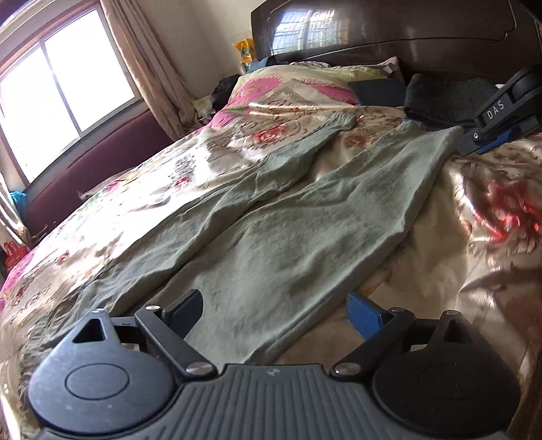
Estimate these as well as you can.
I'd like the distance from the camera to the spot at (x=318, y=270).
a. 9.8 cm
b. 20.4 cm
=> b.
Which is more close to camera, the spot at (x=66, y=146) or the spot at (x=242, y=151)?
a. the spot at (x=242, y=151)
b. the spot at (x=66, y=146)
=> a.
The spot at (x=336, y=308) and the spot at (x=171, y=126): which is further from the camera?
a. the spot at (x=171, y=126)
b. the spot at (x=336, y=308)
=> a.
